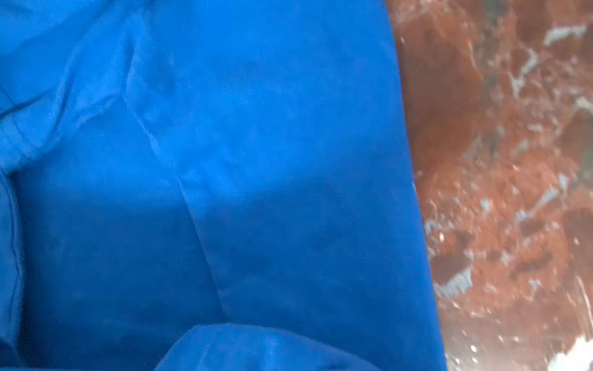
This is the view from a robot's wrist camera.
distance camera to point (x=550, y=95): 15.6 centimeters.
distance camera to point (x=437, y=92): 16.7 centimeters.
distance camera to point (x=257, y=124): 17.8 centimeters.
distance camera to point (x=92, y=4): 18.6 centimeters.
